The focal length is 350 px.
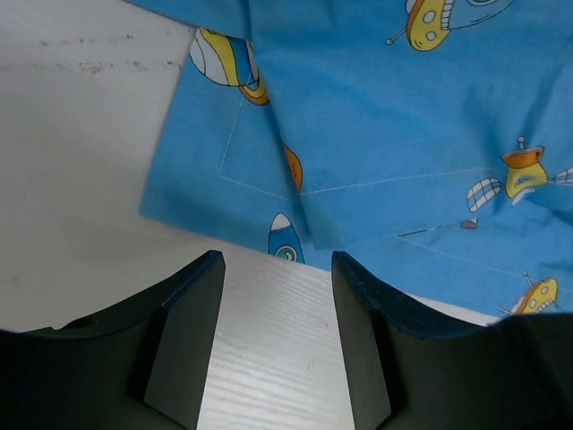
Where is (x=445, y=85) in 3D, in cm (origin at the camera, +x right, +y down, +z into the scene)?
(7.1, -6.1, 15.8)

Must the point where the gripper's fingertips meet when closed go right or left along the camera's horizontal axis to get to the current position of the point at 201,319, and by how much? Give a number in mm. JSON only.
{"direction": "left", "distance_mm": 23}

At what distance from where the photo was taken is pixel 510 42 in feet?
0.484

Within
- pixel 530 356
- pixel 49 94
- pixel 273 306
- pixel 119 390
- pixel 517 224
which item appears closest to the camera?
pixel 530 356

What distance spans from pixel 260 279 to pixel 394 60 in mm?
117

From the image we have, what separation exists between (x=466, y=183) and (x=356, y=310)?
0.394ft

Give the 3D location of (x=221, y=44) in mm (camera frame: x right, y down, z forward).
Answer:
(-29, -74, 147)

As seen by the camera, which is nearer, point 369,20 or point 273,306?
point 369,20

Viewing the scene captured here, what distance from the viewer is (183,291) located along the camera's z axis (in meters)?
0.098

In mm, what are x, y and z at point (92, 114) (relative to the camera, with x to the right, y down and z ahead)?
(-78, -42, 138)

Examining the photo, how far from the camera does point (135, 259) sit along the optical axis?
152 millimetres

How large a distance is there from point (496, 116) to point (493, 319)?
5.07 inches

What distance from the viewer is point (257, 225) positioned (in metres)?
0.164

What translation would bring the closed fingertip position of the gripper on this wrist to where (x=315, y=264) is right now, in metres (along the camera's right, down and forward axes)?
(0.019, 0.006, 0.028)

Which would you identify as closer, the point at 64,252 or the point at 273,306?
the point at 64,252

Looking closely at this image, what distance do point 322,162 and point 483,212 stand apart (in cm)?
9.9

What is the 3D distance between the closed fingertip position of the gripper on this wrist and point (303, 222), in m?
0.029

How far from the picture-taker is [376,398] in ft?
0.249

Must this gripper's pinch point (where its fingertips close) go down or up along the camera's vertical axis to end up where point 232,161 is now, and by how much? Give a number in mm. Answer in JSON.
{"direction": "up", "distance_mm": 42}

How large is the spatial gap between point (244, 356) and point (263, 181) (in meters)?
0.088

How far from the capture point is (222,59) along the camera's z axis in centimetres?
14.8

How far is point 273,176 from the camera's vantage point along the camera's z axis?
16.2 centimetres

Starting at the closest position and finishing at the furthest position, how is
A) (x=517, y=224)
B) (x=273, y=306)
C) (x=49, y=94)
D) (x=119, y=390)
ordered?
(x=119, y=390) < (x=49, y=94) < (x=273, y=306) < (x=517, y=224)

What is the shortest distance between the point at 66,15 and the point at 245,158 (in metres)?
0.085

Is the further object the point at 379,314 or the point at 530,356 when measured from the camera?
the point at 379,314

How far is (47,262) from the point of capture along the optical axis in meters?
0.143

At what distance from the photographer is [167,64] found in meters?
0.143
